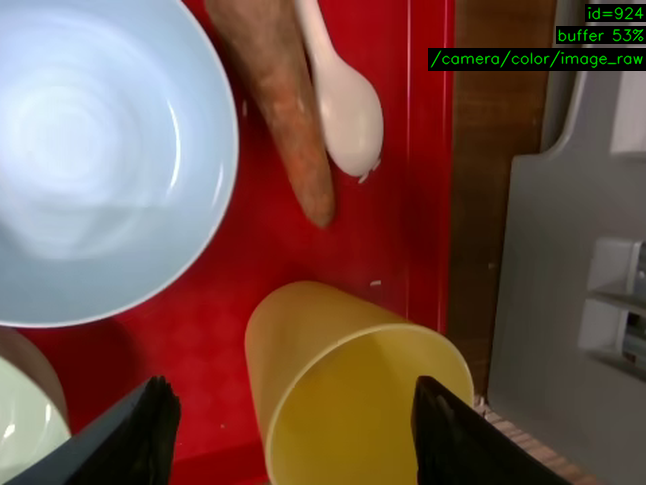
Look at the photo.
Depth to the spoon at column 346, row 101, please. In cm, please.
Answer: Approx. 19.5 cm.
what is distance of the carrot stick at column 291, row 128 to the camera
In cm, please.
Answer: Approx. 17.9 cm.
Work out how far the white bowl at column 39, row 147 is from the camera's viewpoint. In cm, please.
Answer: Approx. 16.1 cm.
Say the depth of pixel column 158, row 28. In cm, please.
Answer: Approx. 14.8 cm.
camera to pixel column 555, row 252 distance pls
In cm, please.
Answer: Approx. 23.2 cm.
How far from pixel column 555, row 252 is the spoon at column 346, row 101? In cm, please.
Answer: Approx. 13.3 cm.
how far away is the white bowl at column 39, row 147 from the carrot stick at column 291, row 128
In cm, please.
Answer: Approx. 9.9 cm.
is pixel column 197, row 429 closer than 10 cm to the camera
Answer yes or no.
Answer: No.
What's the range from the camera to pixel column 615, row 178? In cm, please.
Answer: Approx. 20.1 cm.
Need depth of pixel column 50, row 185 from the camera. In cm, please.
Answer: Approx. 16.5 cm.
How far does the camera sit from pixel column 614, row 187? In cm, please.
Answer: Approx. 20.2 cm.
